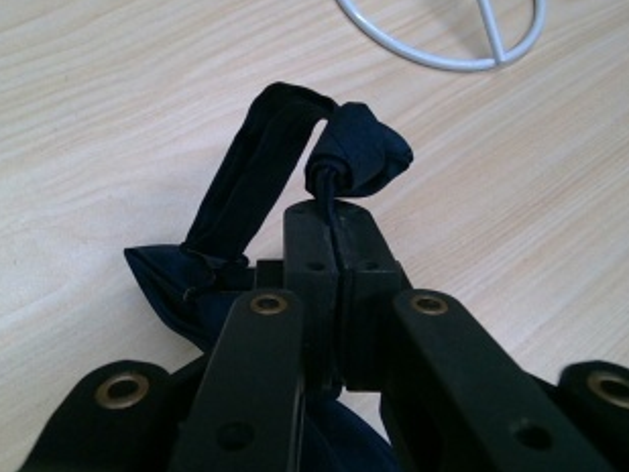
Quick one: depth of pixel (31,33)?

About 7.8in.

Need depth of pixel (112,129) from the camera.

About 7.5in.

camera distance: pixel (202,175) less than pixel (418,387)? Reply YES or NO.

NO.

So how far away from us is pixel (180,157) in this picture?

About 7.6in.

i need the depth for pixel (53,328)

About 6.3in.

